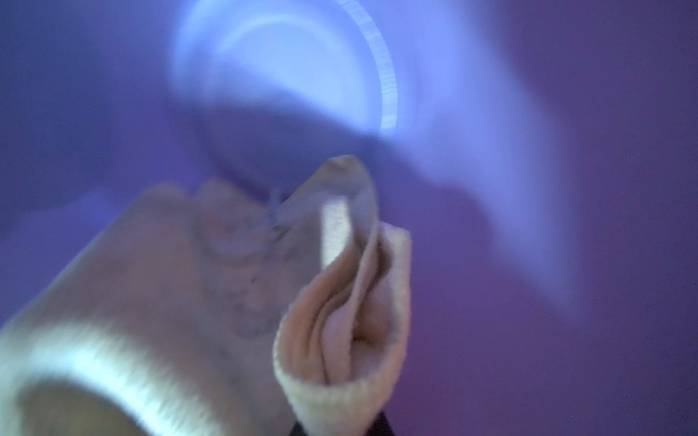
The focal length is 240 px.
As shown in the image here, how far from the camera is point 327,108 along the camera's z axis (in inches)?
6.19

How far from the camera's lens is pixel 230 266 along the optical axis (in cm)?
15.0

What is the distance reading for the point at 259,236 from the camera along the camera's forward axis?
156mm

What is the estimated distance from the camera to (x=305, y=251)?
14.2 centimetres

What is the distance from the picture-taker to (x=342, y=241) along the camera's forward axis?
0.369 feet

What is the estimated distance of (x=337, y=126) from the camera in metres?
0.160

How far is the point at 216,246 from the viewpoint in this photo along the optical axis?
0.152 m

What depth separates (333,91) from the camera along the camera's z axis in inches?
6.05
